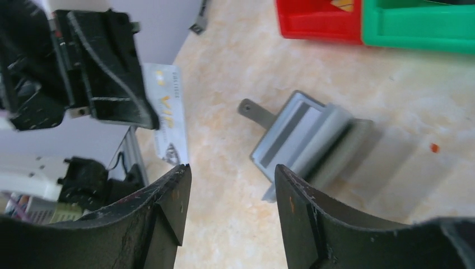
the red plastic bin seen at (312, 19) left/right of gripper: Right
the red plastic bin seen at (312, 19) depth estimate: 0.26 meters
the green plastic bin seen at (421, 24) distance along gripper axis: 0.09 meters
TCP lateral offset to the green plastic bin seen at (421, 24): 0.14 meters right
